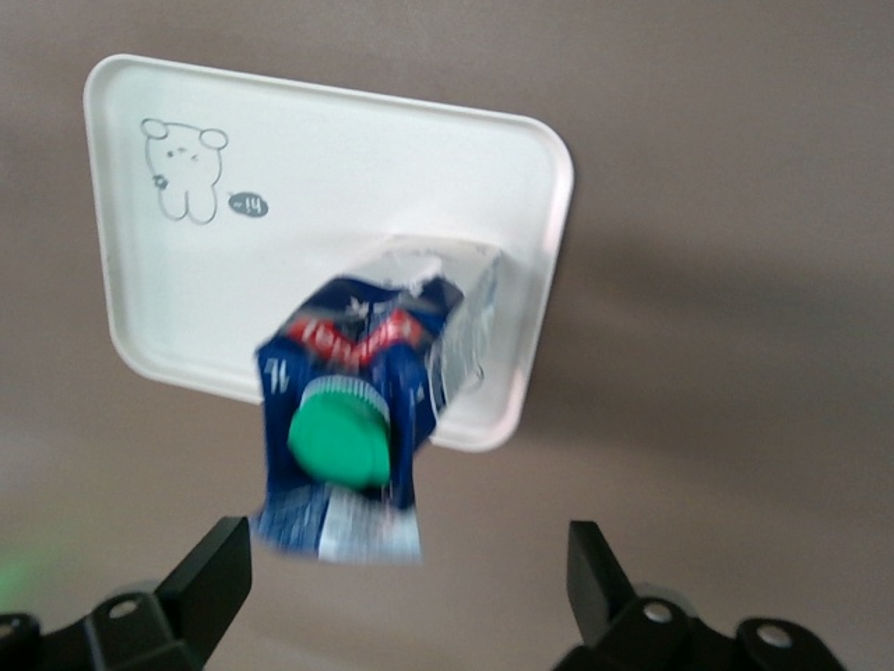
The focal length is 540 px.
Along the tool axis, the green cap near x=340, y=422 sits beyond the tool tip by 1.3cm.
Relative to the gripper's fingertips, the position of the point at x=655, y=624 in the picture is lower.
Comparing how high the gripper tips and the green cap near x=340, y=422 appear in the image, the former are lower.
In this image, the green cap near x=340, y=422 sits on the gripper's left.
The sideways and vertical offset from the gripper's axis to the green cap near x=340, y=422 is 2.4cm to the left and 3.1cm up.
